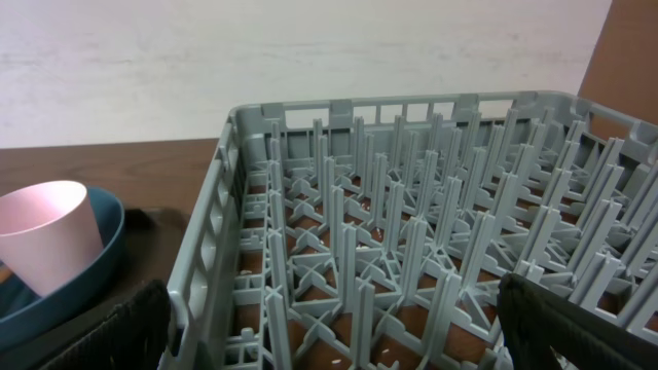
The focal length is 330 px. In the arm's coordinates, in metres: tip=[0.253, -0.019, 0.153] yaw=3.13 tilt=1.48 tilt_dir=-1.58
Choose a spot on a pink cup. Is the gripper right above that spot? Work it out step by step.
Pink cup: at (51, 245)
Going straight down, the gripper lands: below the picture
Gap right in the picture ≈ -0.216 m
Gap up in the picture ≈ 0.130 m
Picture right, in the arm's axes = (cos(yaw), sin(yaw)) = (cos(3.13), sin(3.13)) = (-1.000, 0.012)
Picture up, in the arm's axes = (-sin(yaw), cos(yaw)) = (-0.012, -1.000)
Move = gap right × picture right + gap up × picture up = -0.216 × (-1.000, 0.012) + 0.130 × (-0.012, -1.000) = (0.214, -0.133) m
Target = tip + move = (0.253, -0.019) + (0.214, -0.133) = (0.467, -0.152) m
Length of the move = √(0.214² + (-0.133)²) = 0.252 m
Lined up (within 0.02 m)? 0.252 ≥ 0.02, so no
